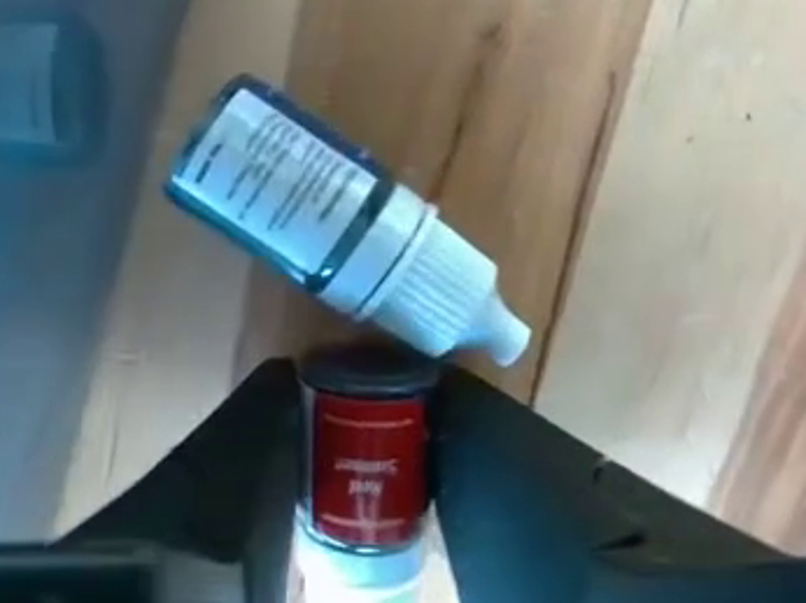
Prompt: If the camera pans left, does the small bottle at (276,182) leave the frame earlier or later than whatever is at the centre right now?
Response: later

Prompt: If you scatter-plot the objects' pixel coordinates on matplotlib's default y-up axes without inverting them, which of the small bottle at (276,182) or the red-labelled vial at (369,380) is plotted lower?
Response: the small bottle

